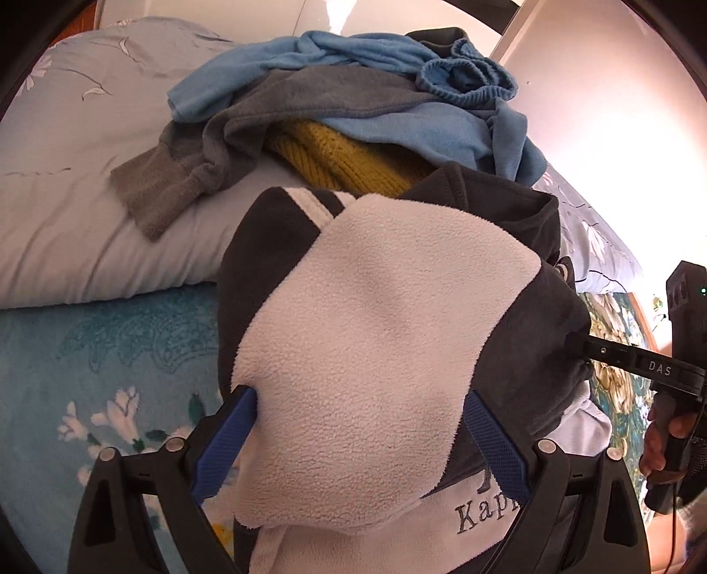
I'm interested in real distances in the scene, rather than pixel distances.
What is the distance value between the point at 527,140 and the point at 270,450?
0.297 metres

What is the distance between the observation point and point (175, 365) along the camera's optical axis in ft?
0.503

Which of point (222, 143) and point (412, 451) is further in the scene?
point (222, 143)

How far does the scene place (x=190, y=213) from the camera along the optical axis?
6.38 inches

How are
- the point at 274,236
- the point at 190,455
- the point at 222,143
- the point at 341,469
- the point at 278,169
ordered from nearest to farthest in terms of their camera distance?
the point at 190,455 < the point at 341,469 < the point at 274,236 < the point at 222,143 < the point at 278,169

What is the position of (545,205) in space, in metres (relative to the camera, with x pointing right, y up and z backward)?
(0.164, 0.091, -0.184)

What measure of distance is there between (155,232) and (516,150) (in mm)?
292

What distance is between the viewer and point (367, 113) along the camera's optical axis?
0.579 ft

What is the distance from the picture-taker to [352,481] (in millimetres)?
91

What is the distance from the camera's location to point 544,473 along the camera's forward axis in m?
0.053

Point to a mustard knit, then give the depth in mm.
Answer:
[345,159], 177 mm

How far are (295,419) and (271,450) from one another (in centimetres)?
1.8

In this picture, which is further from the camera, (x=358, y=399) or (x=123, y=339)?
(x=123, y=339)

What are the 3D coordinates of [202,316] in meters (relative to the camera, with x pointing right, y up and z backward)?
(-0.112, -0.005, -0.176)

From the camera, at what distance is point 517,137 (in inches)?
6.68

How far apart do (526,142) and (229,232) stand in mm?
263

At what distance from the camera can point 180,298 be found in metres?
0.176

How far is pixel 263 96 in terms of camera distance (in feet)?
0.468
